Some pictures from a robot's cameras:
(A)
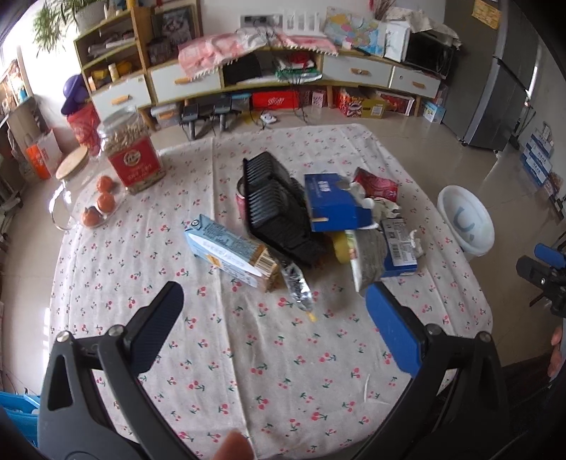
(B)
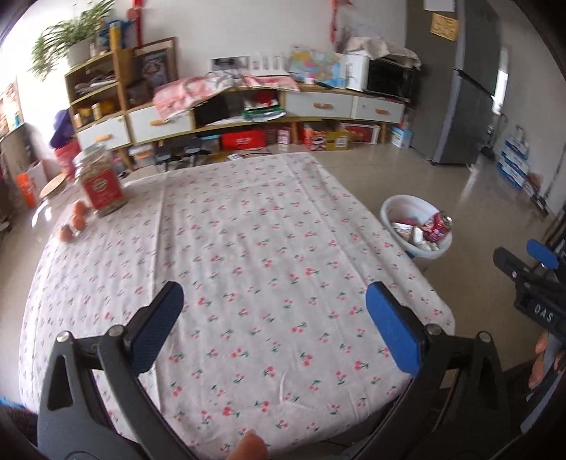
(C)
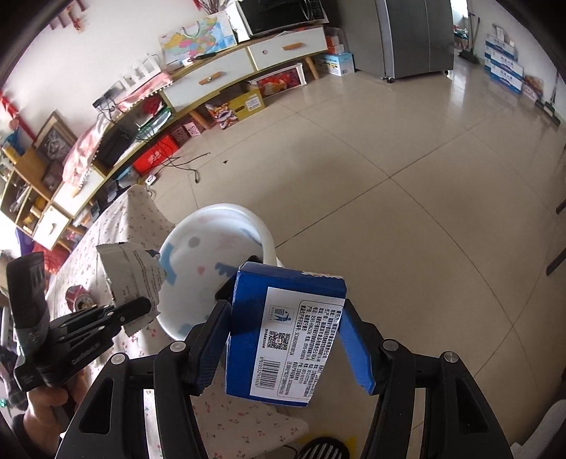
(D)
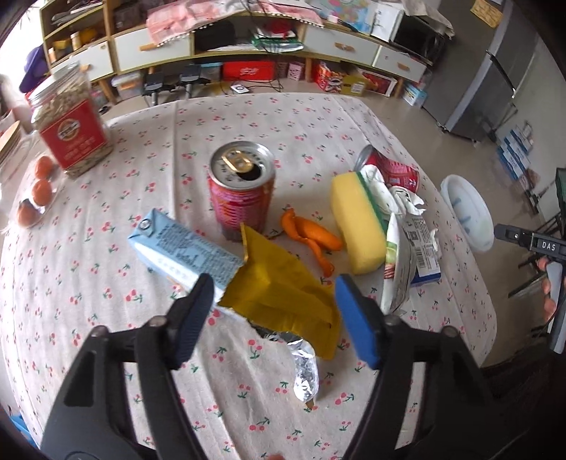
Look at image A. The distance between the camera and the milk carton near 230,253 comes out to 24cm.
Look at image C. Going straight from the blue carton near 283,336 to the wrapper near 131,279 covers 17cm.
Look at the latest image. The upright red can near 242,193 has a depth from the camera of 14cm.
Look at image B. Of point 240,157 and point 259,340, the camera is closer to point 259,340.
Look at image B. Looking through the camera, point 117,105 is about 97cm away.
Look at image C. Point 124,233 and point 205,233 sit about 18cm from each other.
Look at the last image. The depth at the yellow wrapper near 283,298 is 13cm.
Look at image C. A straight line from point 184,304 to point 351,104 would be 106cm long.
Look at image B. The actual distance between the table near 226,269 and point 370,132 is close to 156cm.
